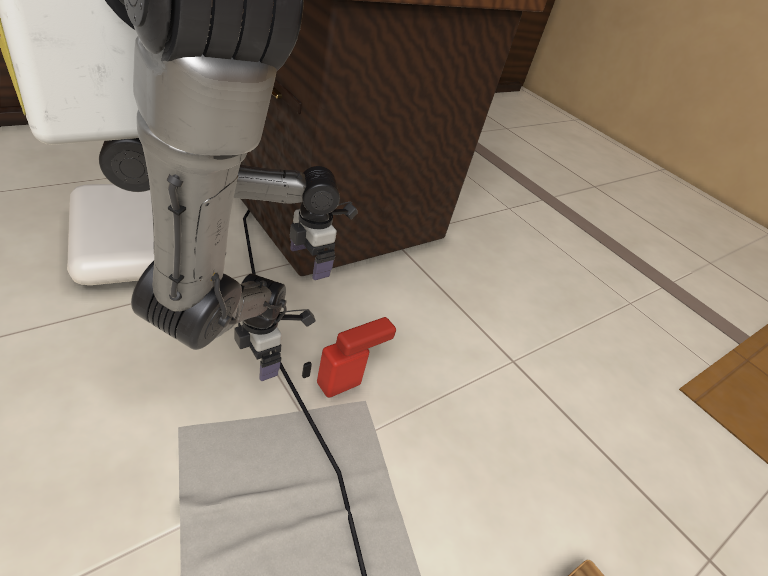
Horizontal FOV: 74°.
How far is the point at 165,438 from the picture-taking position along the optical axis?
3.416ft

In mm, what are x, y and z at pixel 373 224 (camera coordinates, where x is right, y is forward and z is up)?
(-31, 1515, 190)

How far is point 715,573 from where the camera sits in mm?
1064

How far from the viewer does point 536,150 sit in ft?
8.41

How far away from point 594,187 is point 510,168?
16.26 inches

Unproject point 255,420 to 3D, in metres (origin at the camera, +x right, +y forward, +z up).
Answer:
(-0.282, 1.112, -0.291)

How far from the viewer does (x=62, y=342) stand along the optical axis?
1.16 meters

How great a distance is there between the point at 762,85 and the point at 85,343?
9.359 ft

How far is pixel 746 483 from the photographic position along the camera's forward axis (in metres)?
1.26

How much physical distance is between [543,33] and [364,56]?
2.45m

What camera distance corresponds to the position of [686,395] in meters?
1.45

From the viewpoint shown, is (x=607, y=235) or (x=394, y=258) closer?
(x=394, y=258)

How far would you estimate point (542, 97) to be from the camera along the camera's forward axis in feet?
10.55

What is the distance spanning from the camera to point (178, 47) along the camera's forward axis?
33.1 cm

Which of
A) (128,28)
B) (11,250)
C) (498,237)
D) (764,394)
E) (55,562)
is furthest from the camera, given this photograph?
(498,237)

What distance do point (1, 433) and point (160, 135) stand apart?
916mm

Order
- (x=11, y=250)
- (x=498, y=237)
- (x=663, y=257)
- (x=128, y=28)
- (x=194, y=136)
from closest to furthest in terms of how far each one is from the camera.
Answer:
(x=194, y=136)
(x=128, y=28)
(x=11, y=250)
(x=498, y=237)
(x=663, y=257)

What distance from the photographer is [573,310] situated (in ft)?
5.38

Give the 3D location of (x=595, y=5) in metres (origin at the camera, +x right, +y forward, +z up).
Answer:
(1.171, 2.804, 1.564)

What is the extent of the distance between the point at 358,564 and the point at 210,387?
49.9 cm

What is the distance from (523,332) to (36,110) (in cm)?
132.5

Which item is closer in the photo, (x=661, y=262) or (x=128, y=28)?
(x=128, y=28)
